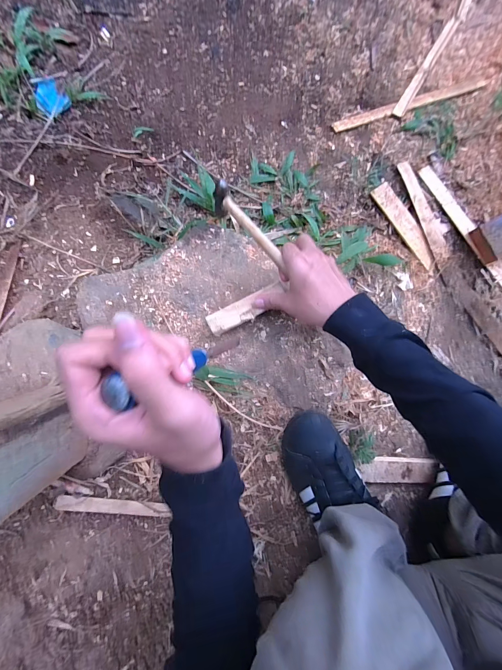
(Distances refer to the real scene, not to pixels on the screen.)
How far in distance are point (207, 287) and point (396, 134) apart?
63.2cm

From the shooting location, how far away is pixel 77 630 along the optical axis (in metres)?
0.415

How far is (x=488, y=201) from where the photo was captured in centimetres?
69.0

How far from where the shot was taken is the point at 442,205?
67.7 centimetres

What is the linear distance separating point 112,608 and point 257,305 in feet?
1.612

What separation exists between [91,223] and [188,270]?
0.241 meters

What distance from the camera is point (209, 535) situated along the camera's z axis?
274 millimetres

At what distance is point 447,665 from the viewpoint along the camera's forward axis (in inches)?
7.22

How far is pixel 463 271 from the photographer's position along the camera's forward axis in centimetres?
67.2

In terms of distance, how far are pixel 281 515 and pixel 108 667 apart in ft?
1.040

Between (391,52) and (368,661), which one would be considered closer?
(368,661)

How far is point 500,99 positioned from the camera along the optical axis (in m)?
0.715

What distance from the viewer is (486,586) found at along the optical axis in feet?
1.128

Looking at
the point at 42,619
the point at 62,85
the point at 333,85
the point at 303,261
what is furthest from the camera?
the point at 333,85

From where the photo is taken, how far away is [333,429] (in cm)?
45.3

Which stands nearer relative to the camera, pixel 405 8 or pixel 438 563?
pixel 438 563

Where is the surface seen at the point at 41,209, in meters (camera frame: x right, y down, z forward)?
(-0.390, -0.232, 0.544)

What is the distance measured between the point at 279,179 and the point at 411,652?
725 millimetres

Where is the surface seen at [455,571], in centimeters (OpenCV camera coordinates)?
(26.7, 30.7, 38.1)

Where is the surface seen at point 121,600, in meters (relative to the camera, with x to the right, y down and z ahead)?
(-0.191, 0.392, 0.432)

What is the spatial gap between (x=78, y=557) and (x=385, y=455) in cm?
51.2

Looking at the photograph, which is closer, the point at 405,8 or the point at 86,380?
the point at 86,380

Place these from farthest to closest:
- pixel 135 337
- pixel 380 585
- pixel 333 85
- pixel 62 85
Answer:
pixel 333 85
pixel 62 85
pixel 380 585
pixel 135 337
